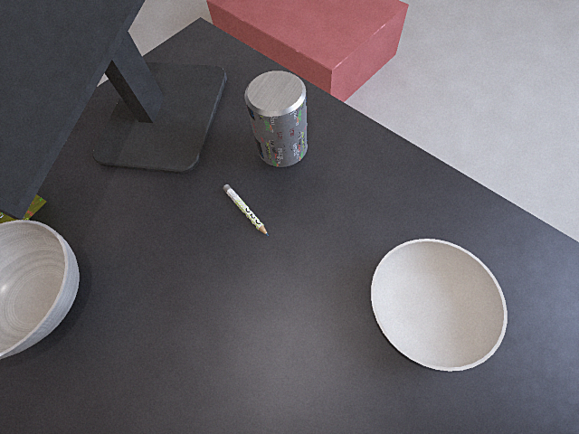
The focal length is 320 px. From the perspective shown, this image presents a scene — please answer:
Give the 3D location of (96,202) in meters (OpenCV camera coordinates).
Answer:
(-0.278, -0.022, 0.460)

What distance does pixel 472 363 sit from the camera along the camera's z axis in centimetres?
30.5

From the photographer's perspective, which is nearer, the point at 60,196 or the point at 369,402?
the point at 369,402

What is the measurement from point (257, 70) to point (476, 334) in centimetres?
50.6

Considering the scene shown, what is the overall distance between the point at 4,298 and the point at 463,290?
0.555 m

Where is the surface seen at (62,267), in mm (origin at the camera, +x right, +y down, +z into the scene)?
(-292, 65, 411)

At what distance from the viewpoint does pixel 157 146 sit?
0.484 m

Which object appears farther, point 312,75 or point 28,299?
point 312,75

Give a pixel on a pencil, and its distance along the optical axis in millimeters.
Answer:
(244, 209), 428 millimeters

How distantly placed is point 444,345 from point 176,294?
1.023 ft

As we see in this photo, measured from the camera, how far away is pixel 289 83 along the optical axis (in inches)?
15.07

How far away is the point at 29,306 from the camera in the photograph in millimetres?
395

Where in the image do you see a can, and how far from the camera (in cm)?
[278,117], 36.9 cm

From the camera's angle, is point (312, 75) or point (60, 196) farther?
point (312, 75)

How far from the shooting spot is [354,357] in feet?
1.146

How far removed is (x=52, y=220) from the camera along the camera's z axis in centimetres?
45.2

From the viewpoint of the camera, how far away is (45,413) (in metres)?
0.346

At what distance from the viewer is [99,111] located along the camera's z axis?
0.538 m

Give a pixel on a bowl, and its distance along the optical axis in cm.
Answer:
(439, 305), 36.3 cm

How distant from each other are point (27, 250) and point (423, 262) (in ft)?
1.623
